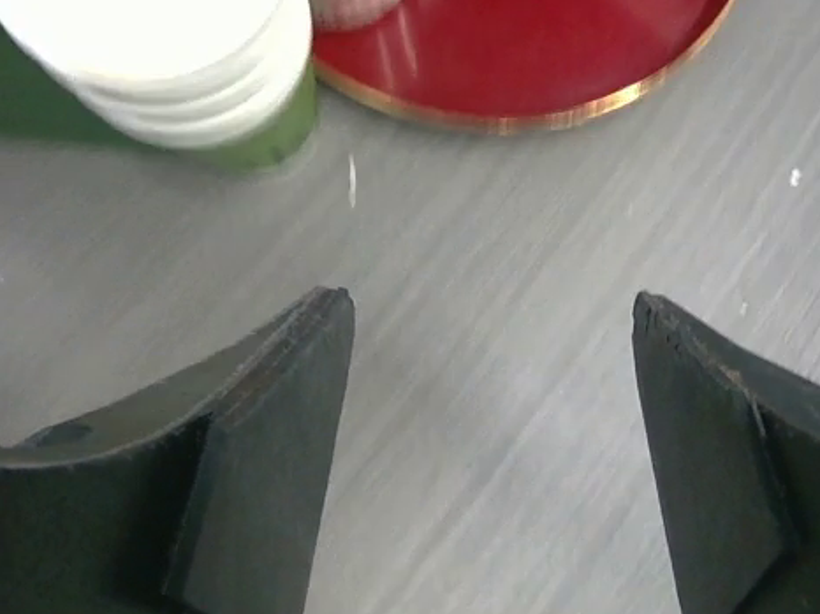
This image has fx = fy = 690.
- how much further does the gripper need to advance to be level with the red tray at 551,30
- approximately 0.244 m
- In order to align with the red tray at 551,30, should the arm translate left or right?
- right
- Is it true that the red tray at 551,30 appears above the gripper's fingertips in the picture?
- yes
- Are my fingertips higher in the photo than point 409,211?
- no
